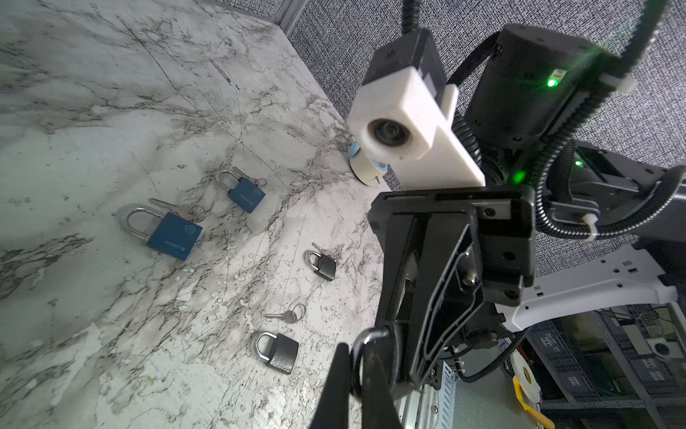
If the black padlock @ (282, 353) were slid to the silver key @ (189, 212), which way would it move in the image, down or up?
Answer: up
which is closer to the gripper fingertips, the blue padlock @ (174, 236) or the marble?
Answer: the blue padlock
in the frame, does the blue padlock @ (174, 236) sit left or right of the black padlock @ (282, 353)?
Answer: left
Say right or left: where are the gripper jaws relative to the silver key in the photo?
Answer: right
